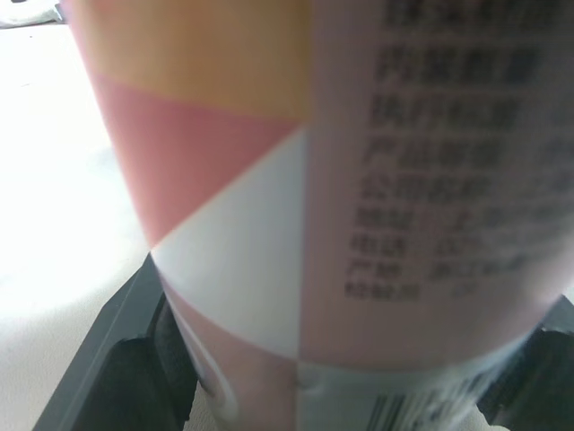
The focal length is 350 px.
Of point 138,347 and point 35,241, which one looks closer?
point 138,347

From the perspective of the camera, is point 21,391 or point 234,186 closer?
point 234,186

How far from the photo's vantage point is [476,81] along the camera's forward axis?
37 mm

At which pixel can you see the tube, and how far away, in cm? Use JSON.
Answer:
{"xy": [342, 206], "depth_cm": 4.4}

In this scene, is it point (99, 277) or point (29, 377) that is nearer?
point (29, 377)

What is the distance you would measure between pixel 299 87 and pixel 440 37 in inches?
0.60

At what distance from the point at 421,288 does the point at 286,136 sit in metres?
0.028

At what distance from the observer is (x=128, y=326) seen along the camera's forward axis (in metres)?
0.060

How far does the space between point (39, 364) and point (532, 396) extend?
0.109 meters

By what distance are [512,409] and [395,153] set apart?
56 millimetres

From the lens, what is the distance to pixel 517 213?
0.149 feet

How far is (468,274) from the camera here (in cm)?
4.9

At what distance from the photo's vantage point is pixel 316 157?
0.042 metres

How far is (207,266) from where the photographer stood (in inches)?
2.16

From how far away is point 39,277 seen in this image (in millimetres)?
111

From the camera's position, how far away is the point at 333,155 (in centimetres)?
4.2

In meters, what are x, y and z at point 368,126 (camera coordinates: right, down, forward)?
(0.009, -0.010, 0.040)

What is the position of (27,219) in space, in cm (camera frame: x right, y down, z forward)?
(-10.3, 0.2, 13.7)
